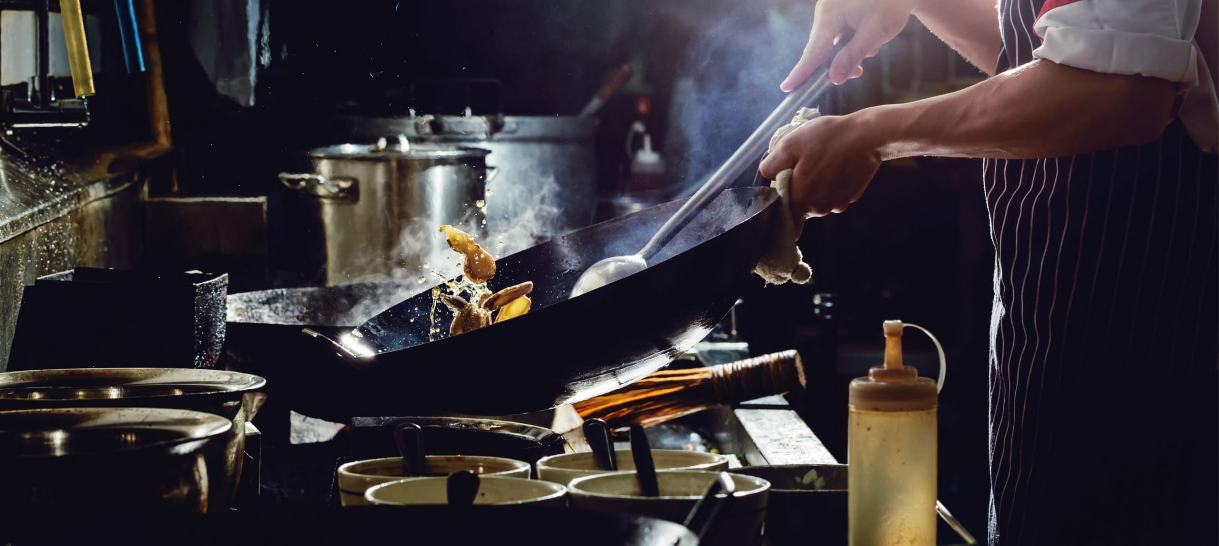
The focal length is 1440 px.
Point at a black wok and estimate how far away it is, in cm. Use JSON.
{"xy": [564, 323], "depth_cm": 103.7}
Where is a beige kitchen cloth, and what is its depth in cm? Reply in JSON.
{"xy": [785, 235], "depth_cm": 111.0}
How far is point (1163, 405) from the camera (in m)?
1.212
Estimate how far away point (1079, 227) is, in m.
1.218
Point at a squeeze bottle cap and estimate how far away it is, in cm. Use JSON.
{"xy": [895, 379], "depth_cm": 93.9}
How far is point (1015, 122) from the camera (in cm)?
111.7
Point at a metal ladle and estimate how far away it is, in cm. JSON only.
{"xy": [713, 183], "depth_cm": 124.9}
